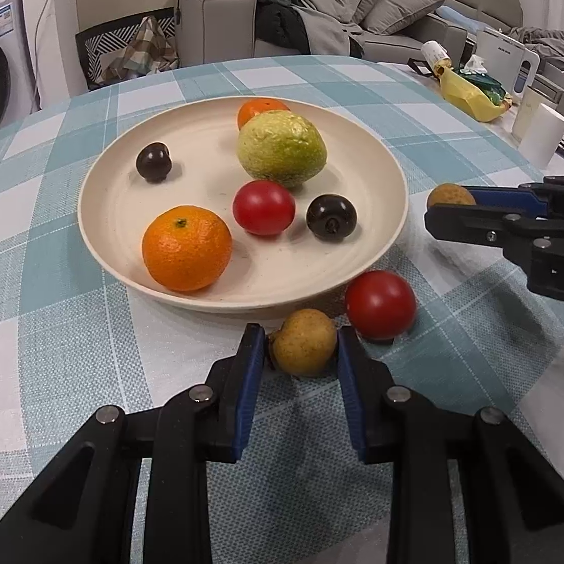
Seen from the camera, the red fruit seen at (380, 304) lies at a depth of 138 millimeters.
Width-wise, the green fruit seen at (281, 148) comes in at 53 millimeters.
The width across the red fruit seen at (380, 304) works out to 34 millimeters.
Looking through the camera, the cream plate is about 175 millimeters away.
